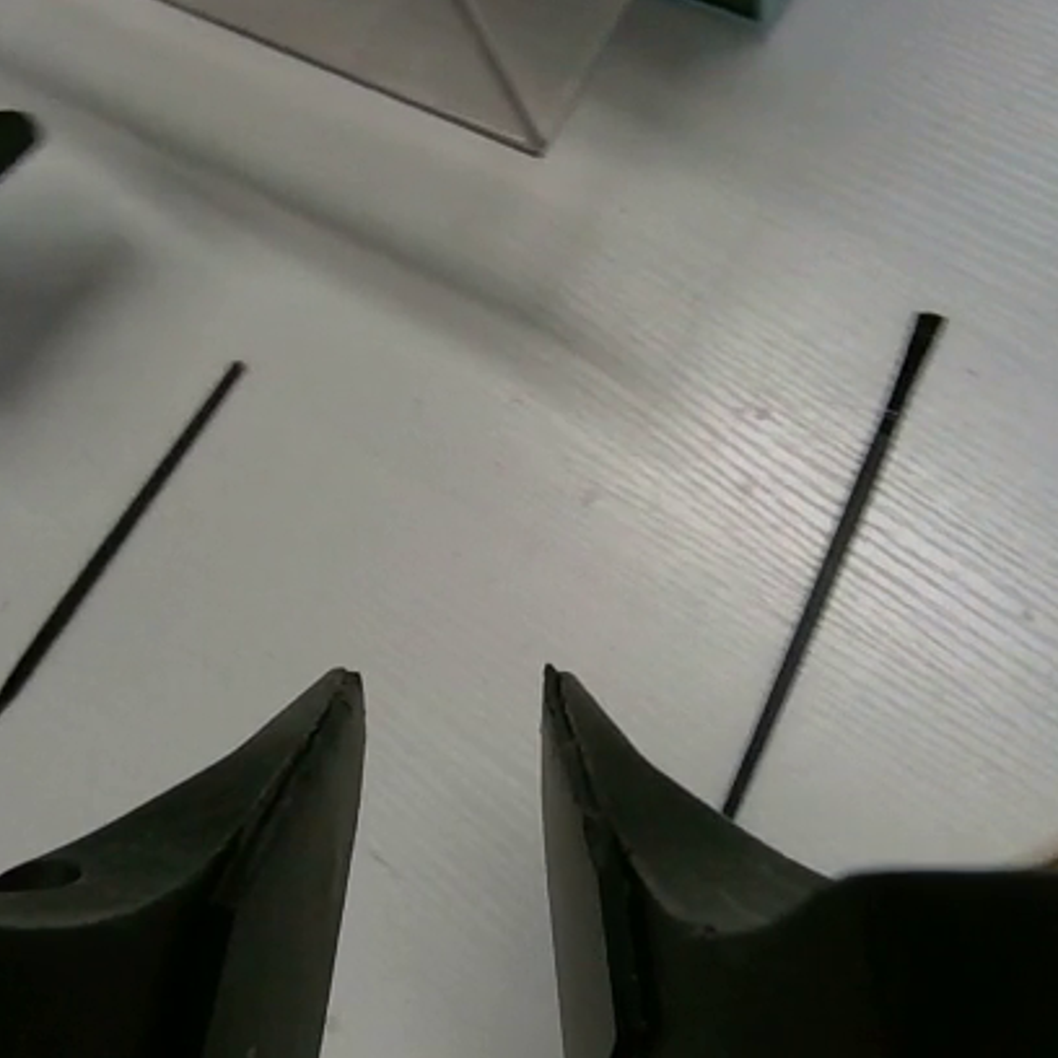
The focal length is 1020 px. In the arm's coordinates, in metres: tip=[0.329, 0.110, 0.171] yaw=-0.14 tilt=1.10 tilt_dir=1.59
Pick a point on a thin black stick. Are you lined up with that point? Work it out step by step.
Thin black stick: at (927, 328)
Where the gripper would land if it went straight down: (631, 736)
Gap right in the image ≈ 0.088 m
Gap up in the image ≈ 0.113 m
Image right, in the arm's axes = (cos(yaw), sin(yaw)) = (cos(-0.14), sin(-0.14)) = (0.990, -0.140)
Image up, in the arm's axes = (-sin(yaw), cos(yaw)) = (0.140, 0.990)
Move = gap right × image right + gap up × image up = 0.088 × (0.990, -0.140) + 0.113 × (0.140, 0.990) = (0.103, 0.100) m
Goal = tip + move = (0.329, 0.110) + (0.103, 0.100) = (0.432, 0.210) m
Distance to move = √(0.103² + 0.100²) = 0.144 m
Lined up (within 0.02 m)? 0.144 ≥ 0.02, so no
